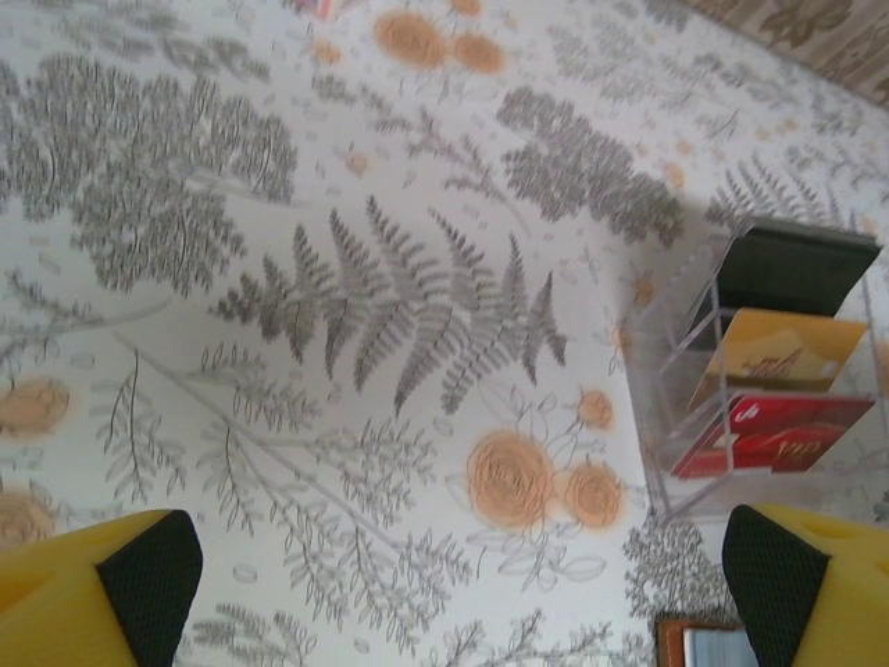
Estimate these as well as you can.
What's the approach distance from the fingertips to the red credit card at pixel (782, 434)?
13.3 cm
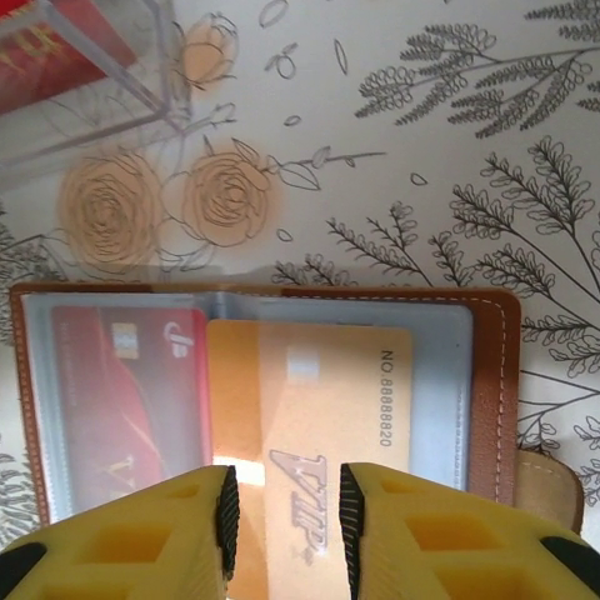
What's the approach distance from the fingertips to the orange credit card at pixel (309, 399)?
3.4 cm
